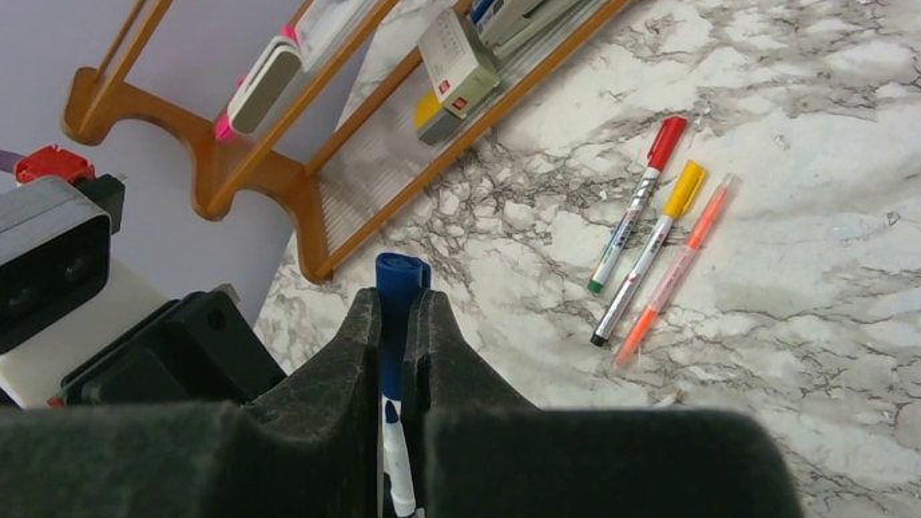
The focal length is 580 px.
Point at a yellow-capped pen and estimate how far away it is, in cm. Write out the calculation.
Pixel: (693, 174)
Edge pixels: (600, 345), (698, 166)
Size in pixels = √((698 - 600)² + (345 - 166)²) = 204 px
Real size ≈ 14.1 cm
Distance from the camera = focal length · real size / size in pixels = 580 · 14.1 / 204 = 40.1 cm
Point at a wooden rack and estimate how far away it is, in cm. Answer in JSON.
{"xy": [342, 190], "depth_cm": 73.8}
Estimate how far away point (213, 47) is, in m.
0.730
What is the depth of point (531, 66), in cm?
54.3
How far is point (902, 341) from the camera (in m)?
0.294
